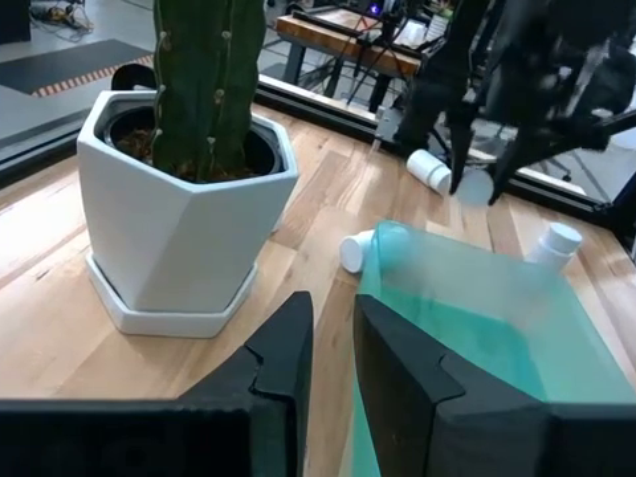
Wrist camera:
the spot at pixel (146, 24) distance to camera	4575 mm
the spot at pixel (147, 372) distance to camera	280 mm
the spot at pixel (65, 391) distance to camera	253 mm
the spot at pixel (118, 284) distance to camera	292 mm
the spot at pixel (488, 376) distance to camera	67 mm
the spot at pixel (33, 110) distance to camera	2423 mm
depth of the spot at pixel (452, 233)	570 mm
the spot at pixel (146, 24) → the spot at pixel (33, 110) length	2677 mm
